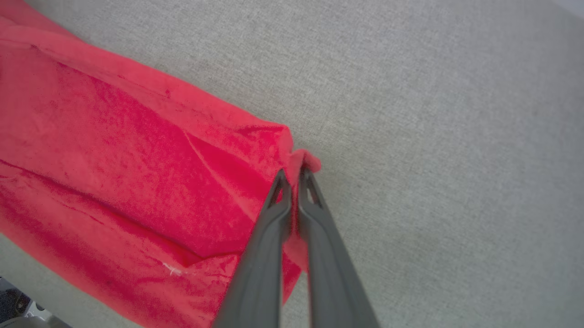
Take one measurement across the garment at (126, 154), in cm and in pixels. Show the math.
True size ≈ 17.4 cm
Edge pixels: (66, 280), (165, 73)
Size in pixels = √((165 − 66)² + (280 − 73)²) = 229 px
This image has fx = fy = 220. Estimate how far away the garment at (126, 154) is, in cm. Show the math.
Depth = focal length × true size ÷ size in pixels = 220 × 17.4 ÷ 229 = 16.7 cm
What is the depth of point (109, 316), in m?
0.170
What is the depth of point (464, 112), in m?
0.178
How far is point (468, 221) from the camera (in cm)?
16.9
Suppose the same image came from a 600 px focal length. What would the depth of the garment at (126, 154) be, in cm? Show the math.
Depth = focal length × true size ÷ size in pixels = 600 × 17.4 ÷ 229 = 45.6 cm
